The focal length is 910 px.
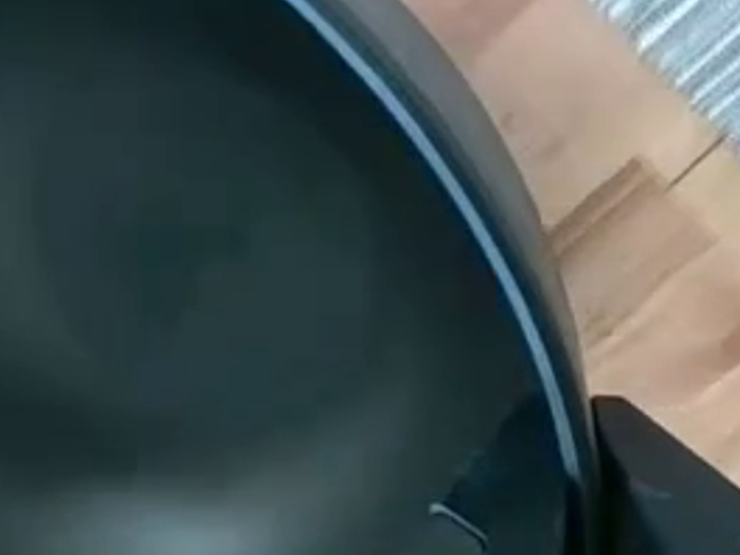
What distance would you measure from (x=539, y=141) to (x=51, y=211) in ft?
0.291

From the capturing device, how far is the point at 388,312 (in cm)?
14.2

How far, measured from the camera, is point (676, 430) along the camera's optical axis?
7.66 inches

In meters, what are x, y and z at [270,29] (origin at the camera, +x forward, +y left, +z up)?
(0.125, 0.013, 0.033)

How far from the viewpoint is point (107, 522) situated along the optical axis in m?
0.161

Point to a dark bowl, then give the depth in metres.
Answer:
(21, 256), 0.159 metres

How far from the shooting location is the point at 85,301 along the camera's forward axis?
0.160 meters

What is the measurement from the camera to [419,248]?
133 mm

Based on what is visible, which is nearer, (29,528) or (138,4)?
(138,4)

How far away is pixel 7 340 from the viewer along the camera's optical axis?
163mm

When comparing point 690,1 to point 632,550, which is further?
point 690,1

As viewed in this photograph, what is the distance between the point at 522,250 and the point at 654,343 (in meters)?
0.116

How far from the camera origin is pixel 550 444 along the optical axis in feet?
0.288

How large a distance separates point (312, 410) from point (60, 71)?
64 millimetres

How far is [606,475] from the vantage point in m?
0.085

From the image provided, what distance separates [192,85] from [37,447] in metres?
0.070

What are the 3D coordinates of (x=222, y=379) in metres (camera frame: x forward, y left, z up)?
(0.158, 0.024, -0.017)

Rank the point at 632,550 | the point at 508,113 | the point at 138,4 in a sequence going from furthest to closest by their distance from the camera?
the point at 508,113 → the point at 138,4 → the point at 632,550
